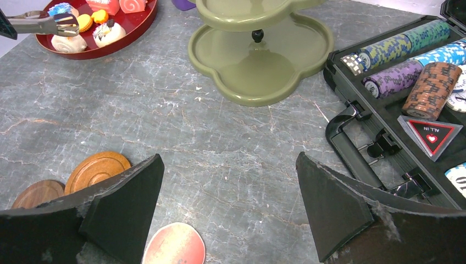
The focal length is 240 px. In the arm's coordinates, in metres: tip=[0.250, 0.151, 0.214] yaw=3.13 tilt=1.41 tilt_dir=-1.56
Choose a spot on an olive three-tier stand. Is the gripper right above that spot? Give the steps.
Olive three-tier stand: pixel (258, 71)
Going straight down, the gripper lands at: (247, 218)
Gap right in the picture ≈ 0.028 m
Gap up in the picture ≈ 0.256 m
Picture right, in the arm's axes = (cos(yaw), sin(yaw)) = (cos(3.13), sin(3.13)) = (-1.000, 0.012)
Picture up, in the arm's axes = (-sin(yaw), cos(yaw)) = (-0.012, -1.000)
Move = gap right * picture right + gap up * picture up = 0.028 * (-1.000, 0.012) + 0.256 * (-0.012, -1.000) = (-0.031, -0.256) m
Target = tip + move = (0.250, 0.151) + (-0.031, -0.256) = (0.219, -0.105) m
Length of the move = sqrt((-0.031)^2 + (-0.256)^2) = 0.258 m
Lined up (within 0.02 m)? 0.258 >= 0.02, so no
